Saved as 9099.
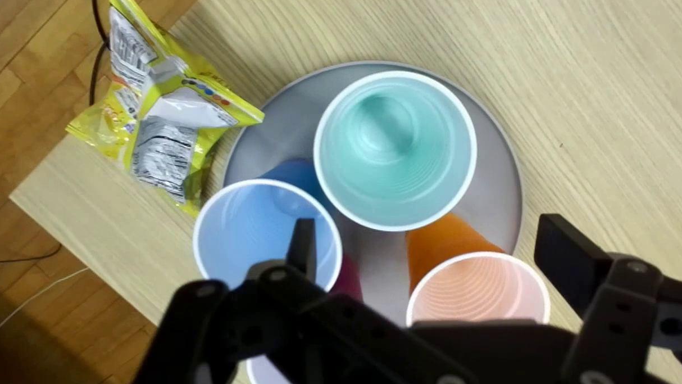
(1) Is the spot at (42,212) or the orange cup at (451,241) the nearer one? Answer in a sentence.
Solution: It's the orange cup at (451,241).
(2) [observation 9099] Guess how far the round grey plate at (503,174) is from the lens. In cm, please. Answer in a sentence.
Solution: That's 35.6 centimeters.
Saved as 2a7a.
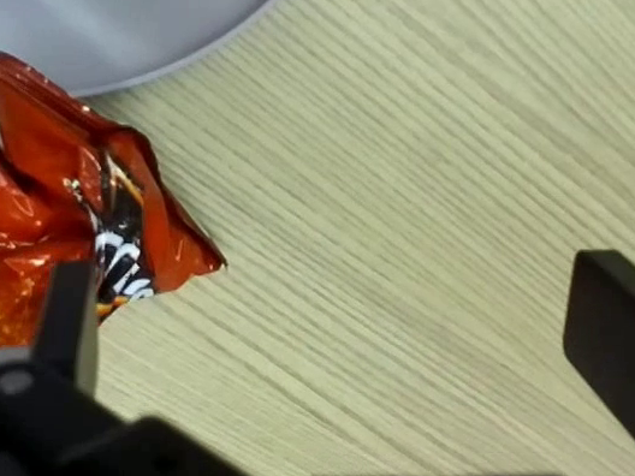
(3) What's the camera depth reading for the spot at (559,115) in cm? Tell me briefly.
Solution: Maybe 41.1 centimeters.
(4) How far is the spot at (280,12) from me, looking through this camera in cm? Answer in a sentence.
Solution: Its depth is about 34.3 centimeters.
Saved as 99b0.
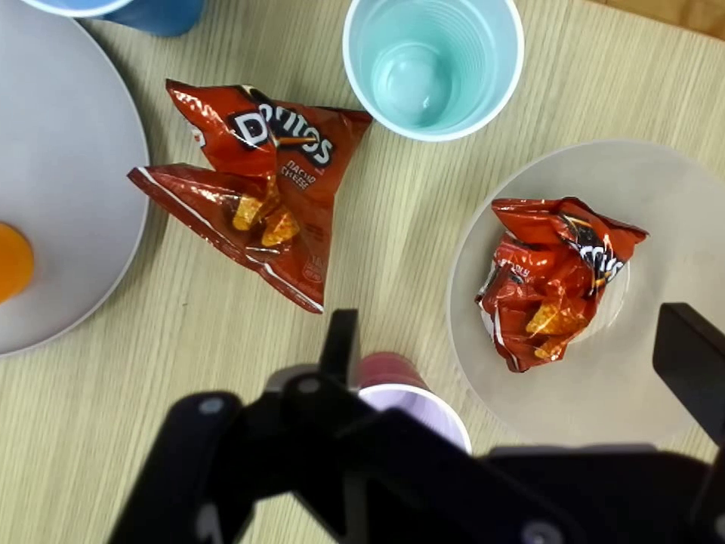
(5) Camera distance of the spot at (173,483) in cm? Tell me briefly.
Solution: Looks like 9.1 centimeters.
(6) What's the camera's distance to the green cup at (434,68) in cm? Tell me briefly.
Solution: About 38.8 centimeters.
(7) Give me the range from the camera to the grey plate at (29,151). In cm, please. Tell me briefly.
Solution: Depth: 40.0 centimeters.
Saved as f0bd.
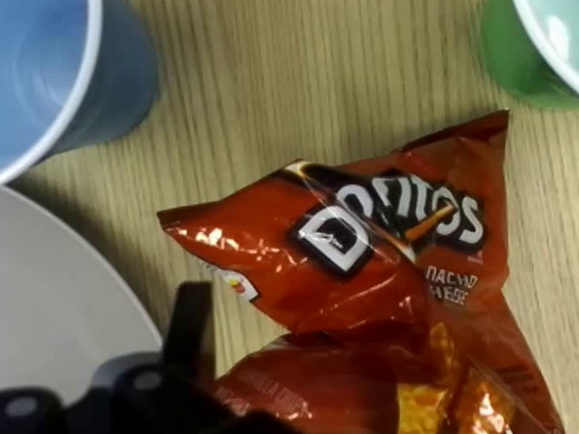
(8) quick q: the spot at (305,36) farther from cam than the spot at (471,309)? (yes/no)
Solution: yes
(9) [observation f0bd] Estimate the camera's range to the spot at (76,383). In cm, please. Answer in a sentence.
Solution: The depth is 28.7 centimeters.
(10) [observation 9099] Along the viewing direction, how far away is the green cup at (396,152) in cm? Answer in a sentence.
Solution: I'd estimate 35.4 centimeters.
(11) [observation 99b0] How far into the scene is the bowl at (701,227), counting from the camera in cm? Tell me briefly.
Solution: About 40.7 centimeters.
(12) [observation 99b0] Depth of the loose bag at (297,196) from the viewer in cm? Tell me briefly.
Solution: Somewhere near 34.5 centimeters.
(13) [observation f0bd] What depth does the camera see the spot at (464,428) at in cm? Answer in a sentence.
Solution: That's 18.5 centimeters.
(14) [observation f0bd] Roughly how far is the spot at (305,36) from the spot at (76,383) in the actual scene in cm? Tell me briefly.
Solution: About 16.6 centimeters, straight-line.
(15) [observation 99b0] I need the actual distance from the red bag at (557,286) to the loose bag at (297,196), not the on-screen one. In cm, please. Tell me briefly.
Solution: Looks like 18.7 centimeters.
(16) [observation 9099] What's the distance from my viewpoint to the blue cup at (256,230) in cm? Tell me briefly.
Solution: Depth: 32.4 centimeters.
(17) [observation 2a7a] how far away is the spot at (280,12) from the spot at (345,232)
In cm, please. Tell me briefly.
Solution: Somewhere around 9.7 centimeters.
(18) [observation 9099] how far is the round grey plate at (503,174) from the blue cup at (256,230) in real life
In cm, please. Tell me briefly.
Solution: roughly 21.4 centimeters
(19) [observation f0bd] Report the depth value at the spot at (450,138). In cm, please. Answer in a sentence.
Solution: It's 25.9 centimeters away.
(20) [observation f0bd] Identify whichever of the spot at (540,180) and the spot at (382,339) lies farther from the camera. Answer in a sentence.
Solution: That would be the spot at (540,180).
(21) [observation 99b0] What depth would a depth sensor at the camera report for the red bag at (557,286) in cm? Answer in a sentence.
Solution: The red bag at (557,286) sits about 37.5 centimeters away.
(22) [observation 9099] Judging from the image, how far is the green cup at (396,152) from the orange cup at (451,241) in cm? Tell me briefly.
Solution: 10.2 centimeters
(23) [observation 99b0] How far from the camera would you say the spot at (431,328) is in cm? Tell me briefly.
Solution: About 42.2 centimeters.
